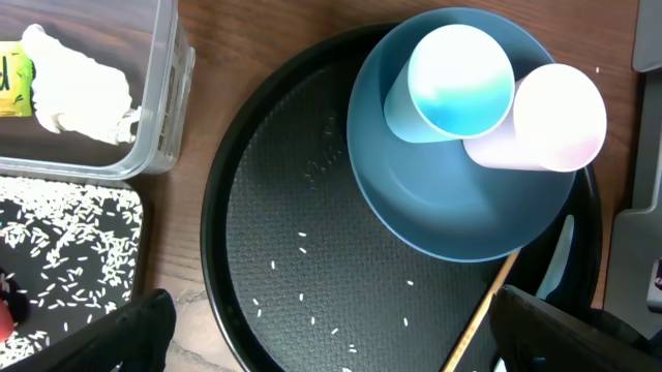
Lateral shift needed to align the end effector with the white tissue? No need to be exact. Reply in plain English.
Roughly 18 cm to the left.
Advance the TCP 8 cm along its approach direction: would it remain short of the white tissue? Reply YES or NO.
YES
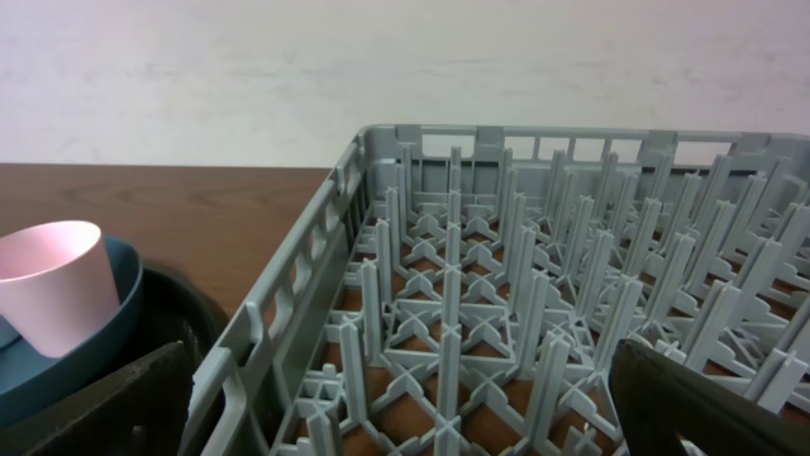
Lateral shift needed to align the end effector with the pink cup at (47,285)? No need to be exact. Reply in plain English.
Roughly 22 cm to the left.
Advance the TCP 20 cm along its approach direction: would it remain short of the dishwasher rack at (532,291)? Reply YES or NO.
NO
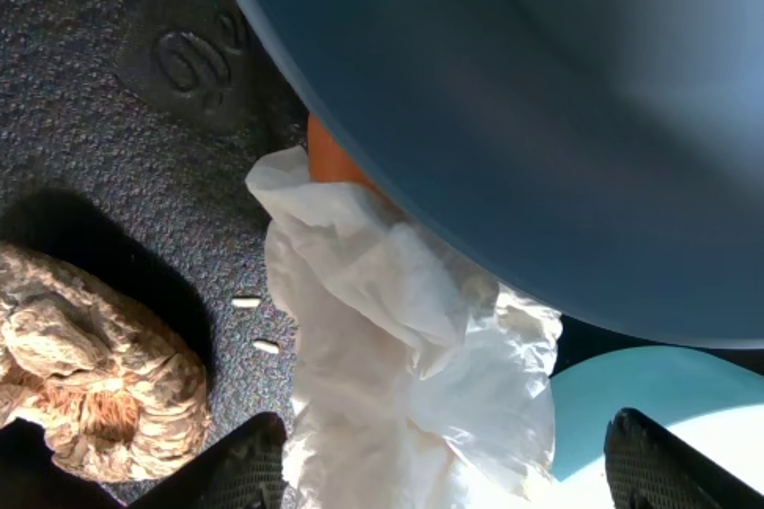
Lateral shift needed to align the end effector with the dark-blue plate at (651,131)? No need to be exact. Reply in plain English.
Roughly 5 cm to the right.
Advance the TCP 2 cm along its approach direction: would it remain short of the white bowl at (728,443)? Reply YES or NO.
NO
